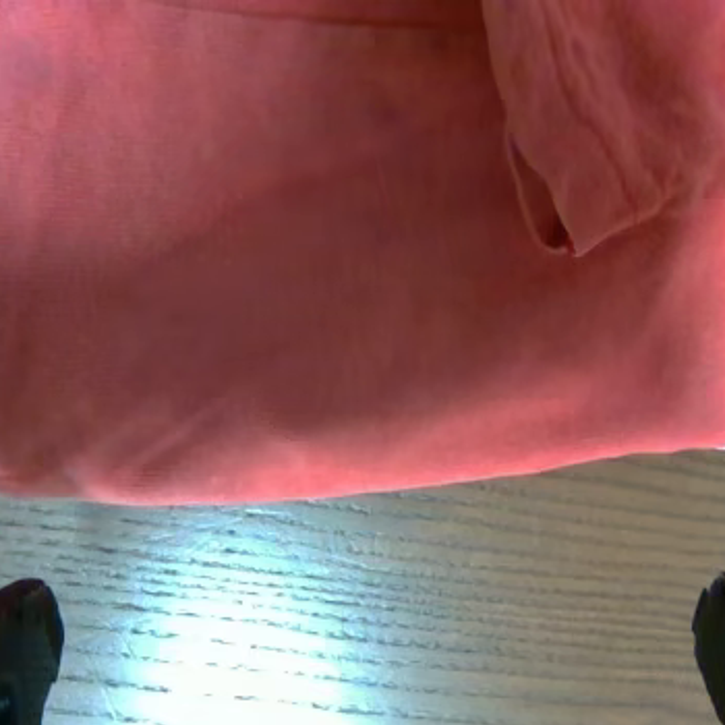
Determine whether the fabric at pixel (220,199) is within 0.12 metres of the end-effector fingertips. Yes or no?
Yes.
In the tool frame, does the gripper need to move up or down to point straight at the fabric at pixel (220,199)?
Up.
